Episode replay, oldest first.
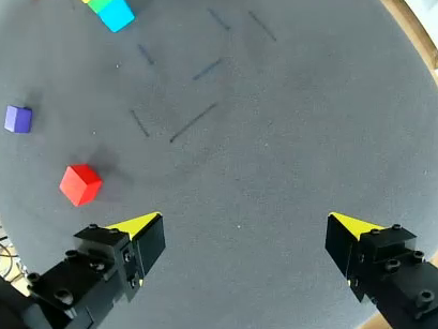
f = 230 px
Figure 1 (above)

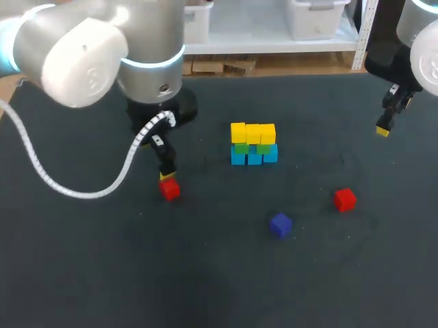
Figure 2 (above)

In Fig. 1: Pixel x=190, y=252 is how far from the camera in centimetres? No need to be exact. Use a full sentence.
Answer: The depth of pixel x=190, y=252 is 23 cm.
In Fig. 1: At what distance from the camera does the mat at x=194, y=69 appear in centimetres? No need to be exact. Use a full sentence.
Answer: Relative to the camera, the mat at x=194, y=69 sits at a depth of 21 cm.
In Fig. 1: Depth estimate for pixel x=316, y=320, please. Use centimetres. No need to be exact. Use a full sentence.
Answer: The distance between the lens and pixel x=316, y=320 is 23 cm.
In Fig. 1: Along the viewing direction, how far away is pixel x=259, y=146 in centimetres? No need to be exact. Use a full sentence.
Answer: The z-distance from the camera to pixel x=259, y=146 is 21 cm.
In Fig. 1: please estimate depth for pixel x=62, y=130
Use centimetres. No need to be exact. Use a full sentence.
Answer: From the lens, pixel x=62, y=130 is about 22 cm away.
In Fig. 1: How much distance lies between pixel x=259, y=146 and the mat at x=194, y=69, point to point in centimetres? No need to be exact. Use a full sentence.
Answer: Pixel x=259, y=146 and the mat at x=194, y=69 are 10 cm apart.
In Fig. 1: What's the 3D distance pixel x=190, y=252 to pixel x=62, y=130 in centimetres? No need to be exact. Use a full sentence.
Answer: A string stretched from pixel x=190, y=252 to pixel x=62, y=130 would measure 20 cm.
